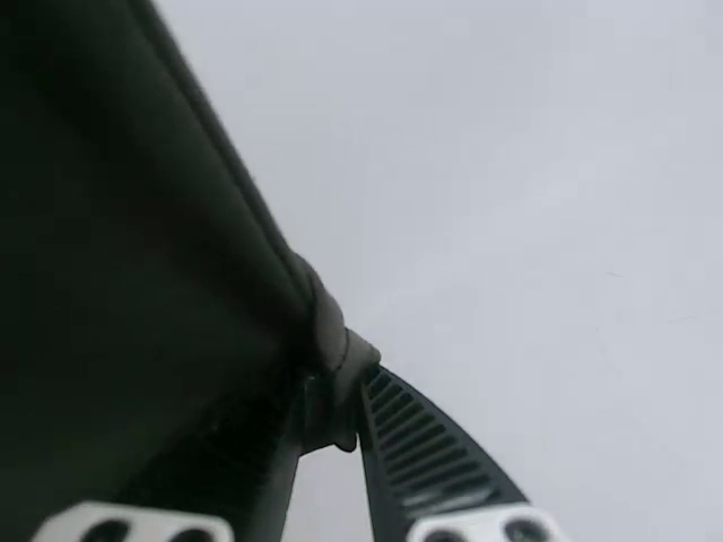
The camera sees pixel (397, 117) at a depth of 49.4 centimeters.
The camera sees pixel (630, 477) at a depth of 40.0 centimeters.
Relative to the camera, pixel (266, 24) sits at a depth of 47.8 centimeters.
